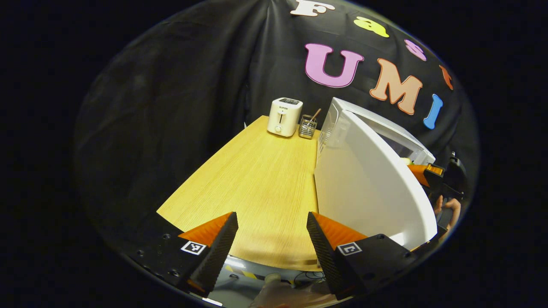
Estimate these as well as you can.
Input: Please report the distance between the lens and the toaster at 285,117.
Output: 56.5 centimeters
Input: The white microwave at 342,123 is less than 40 centimeters from camera, true?
Output: yes
Input: Could you check which is nearer to the camera, the spot at 304,55 or the wooden table at 257,180?
Output: the wooden table at 257,180
Input: Depth reading at the spot at 184,114?
Output: 39.7 centimeters
